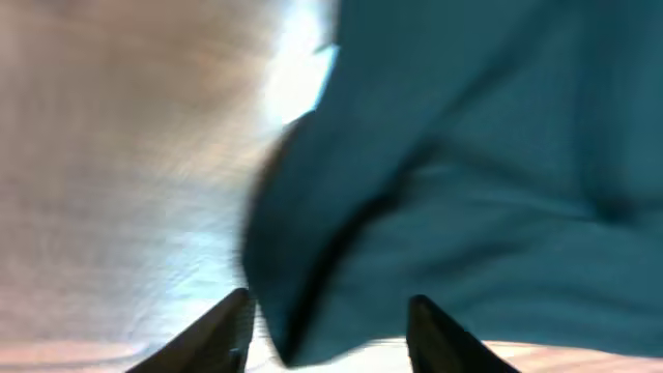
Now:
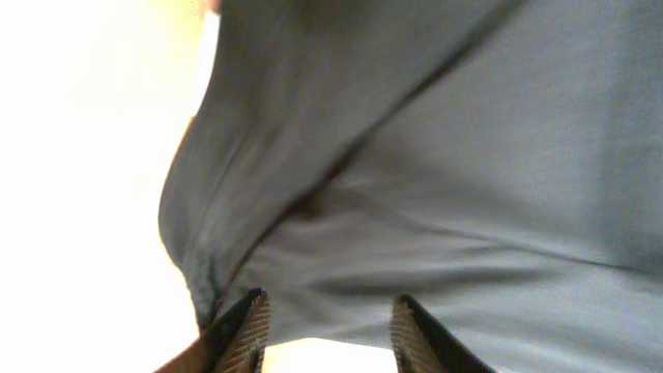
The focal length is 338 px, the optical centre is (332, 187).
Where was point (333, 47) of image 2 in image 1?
[310, 233]
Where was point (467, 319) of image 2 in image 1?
out of view
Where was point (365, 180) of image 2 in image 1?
[336, 308]
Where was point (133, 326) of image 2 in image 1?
out of view
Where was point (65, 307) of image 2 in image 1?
out of view
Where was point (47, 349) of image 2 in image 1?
out of view
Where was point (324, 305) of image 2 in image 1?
out of view
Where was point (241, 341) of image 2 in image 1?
on the gripper
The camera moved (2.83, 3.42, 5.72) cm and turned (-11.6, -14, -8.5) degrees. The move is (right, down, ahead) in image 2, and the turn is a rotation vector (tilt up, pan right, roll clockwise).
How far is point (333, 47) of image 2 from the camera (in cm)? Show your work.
Match in image 1: (310, 233)
Lens distortion: small
Corrected for the turn = (310, 233) rotated by (11.6, 14, 8.5) degrees = (392, 167)
Shift in y = 167 - 47 = 120 px
Pixels from centre = 167 - 187 = -20 px
Depth = (focal length * move down - pixels from centre * move ahead) / shift = (338 * 3.42 - (-20) * 5.72) / 120 = (1155.96 - (-114.4)) / 120 = 1270.36 / 120 = 10.6 cm
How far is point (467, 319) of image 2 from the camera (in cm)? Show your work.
Match in image 1: out of view, so can't triangulate
Depth by eye ~ 17.3 cm
